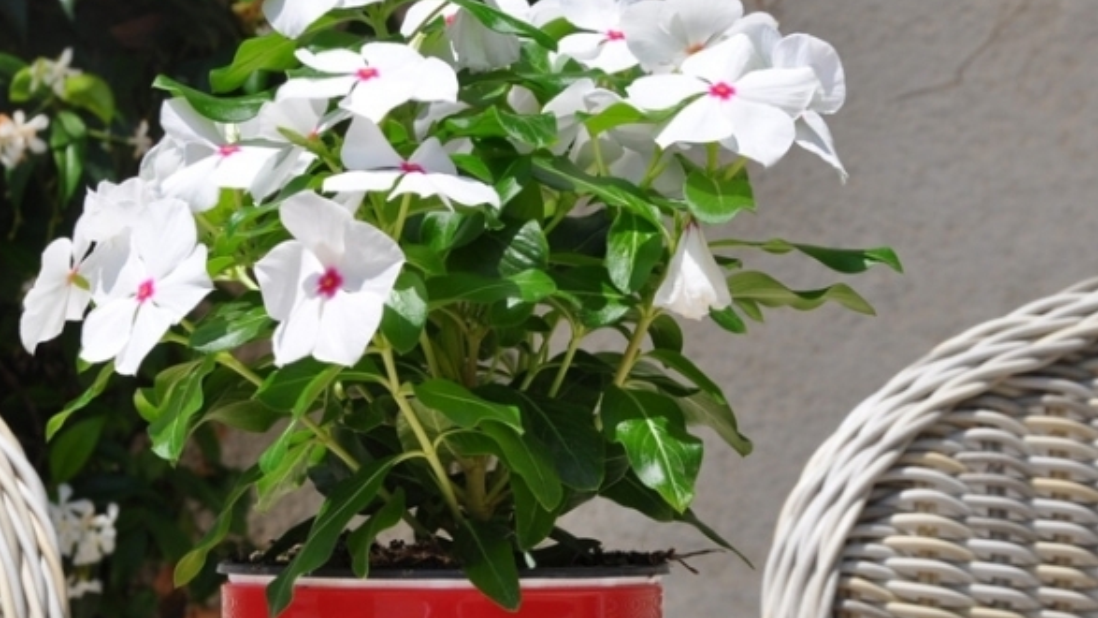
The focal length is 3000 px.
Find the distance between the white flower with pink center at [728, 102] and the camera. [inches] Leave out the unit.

33.9

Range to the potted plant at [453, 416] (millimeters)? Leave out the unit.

845

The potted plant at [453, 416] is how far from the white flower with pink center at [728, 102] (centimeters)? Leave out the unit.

12.1

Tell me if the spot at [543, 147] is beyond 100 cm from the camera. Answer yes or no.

No.

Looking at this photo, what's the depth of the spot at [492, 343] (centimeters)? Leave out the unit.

90.2

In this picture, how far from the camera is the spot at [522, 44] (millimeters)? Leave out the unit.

902

